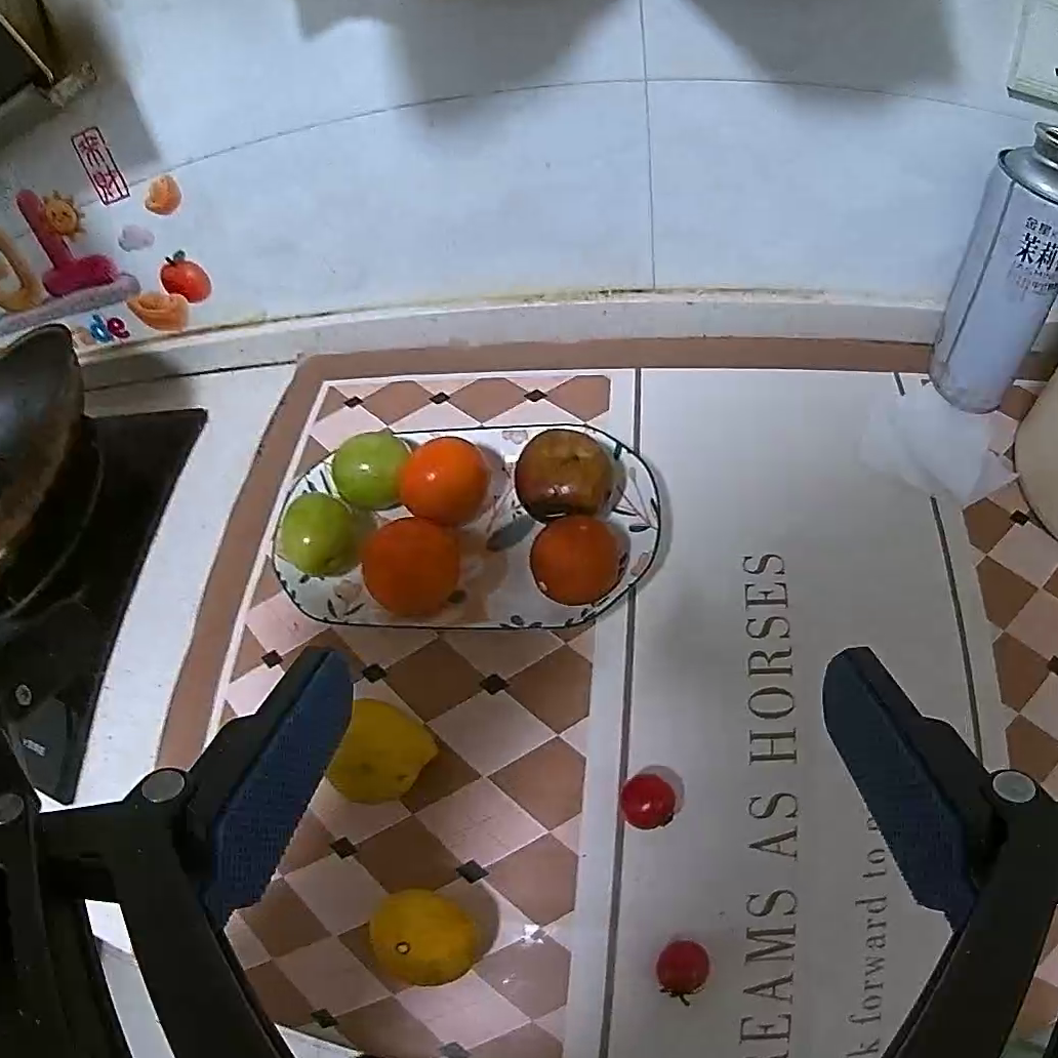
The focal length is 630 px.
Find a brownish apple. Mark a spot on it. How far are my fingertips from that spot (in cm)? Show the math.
Where the fingertips would meet: at (590, 653), depth: about 12.9 cm
Brownish apple: at (564, 473), depth: about 39.0 cm
Ahead = object depth - fingertip depth = 39.0 - 12.9 = 26.1 cm
Right of the fingertips: about -1.4 cm
Down from the fingertips: about -4.0 cm
Distance = sqrt(ahead^2 + right^2 + down^2) = sqrt(26.1^2 + (-1.4)^2 + (-4.0)^2) = 26.4 cm
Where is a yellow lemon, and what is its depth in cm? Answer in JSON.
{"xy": [421, 936], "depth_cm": 24.5}
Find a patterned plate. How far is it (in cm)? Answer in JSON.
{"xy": [495, 594], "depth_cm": 40.6}
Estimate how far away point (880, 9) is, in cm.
28.8
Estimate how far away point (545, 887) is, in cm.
30.2
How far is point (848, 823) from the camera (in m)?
0.304
